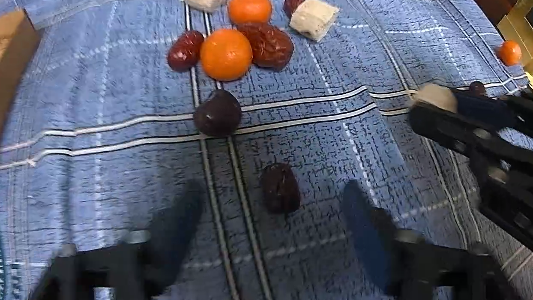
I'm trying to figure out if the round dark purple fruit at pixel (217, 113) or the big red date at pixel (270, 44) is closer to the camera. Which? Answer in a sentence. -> The round dark purple fruit is closer to the camera.
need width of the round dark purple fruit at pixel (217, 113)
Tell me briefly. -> Looks like 2.7 centimeters.
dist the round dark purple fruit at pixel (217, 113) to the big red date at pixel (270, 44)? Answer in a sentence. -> It comes to 5.7 centimeters.
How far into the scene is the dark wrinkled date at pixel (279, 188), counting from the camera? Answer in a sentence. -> The depth is 12.4 centimeters.
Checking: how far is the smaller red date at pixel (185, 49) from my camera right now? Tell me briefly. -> Maybe 15.9 centimeters.
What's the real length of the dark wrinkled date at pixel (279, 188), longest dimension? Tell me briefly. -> 2.7 centimeters end to end.
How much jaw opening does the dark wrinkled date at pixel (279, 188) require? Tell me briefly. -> Somewhere near 1.9 centimeters.
